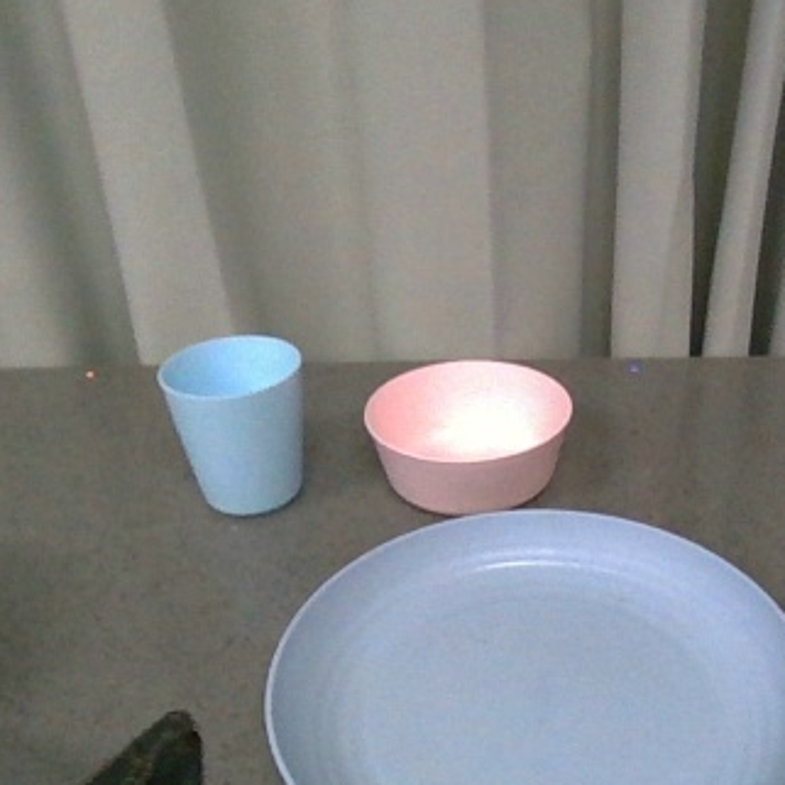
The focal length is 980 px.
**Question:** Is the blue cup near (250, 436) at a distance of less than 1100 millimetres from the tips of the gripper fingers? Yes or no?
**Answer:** Yes

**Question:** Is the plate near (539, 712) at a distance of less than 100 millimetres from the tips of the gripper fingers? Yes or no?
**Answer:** No

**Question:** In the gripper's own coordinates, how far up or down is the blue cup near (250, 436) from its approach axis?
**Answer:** 155 millimetres down

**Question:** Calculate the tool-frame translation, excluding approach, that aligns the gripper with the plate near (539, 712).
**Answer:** 6 millimetres right, then 212 millimetres down

